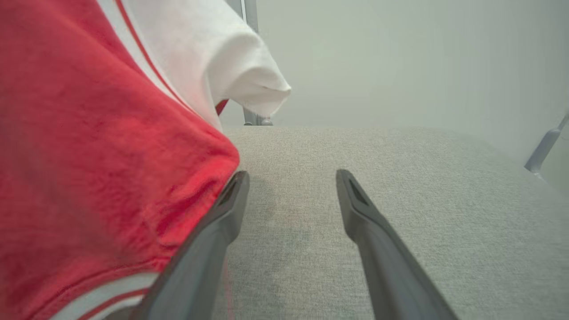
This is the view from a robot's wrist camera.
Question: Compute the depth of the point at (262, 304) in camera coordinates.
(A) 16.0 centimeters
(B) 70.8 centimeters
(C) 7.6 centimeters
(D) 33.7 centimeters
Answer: A

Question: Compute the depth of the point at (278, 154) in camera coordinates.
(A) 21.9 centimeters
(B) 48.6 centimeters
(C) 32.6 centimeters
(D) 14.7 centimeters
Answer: C

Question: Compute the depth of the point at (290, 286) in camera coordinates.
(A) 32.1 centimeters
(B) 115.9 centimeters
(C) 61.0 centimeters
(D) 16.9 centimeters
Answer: D

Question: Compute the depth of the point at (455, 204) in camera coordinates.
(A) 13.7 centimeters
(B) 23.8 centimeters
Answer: B

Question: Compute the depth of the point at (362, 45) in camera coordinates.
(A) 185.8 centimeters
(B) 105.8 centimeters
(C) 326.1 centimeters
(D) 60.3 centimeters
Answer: D

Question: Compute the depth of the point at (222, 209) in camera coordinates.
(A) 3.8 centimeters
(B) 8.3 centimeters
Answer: B

